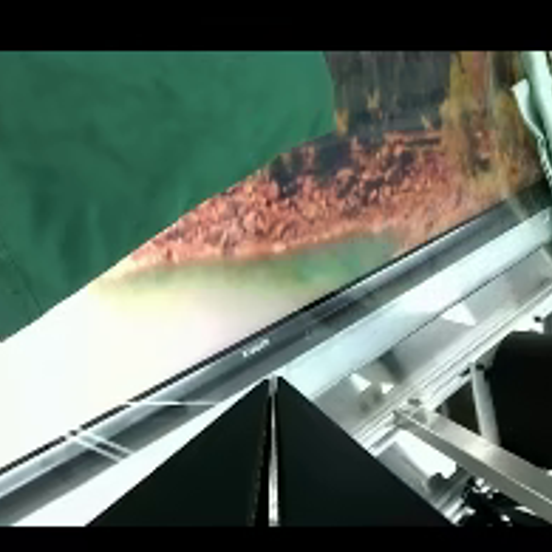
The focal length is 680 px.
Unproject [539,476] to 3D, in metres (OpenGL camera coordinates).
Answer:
(0.191, -0.146, -0.489)

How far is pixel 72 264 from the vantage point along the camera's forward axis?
40.2 centimetres

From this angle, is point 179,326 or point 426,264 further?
point 426,264

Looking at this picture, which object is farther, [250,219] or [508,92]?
[508,92]

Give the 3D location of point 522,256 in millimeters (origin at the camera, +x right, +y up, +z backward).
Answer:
(283, 23, -784)

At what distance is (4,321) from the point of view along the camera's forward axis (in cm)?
37.2

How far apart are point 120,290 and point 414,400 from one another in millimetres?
313

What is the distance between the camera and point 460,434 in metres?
0.56

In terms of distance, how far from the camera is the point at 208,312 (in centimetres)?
49.4

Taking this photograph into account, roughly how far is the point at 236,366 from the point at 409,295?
0.688 ft

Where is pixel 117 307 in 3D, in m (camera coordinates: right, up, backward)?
(-0.104, -0.020, -0.445)

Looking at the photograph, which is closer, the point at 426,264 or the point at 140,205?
the point at 140,205

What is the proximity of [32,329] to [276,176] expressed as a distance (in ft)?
0.72

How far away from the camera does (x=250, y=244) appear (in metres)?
0.52

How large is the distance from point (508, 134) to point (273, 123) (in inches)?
14.49

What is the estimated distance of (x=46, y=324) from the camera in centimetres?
41.3

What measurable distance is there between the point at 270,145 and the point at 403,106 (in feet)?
0.59

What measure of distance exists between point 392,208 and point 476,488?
1.005 ft

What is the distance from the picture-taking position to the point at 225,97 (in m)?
0.47

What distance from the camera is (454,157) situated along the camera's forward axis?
0.70 m

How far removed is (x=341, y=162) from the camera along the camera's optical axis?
581 mm
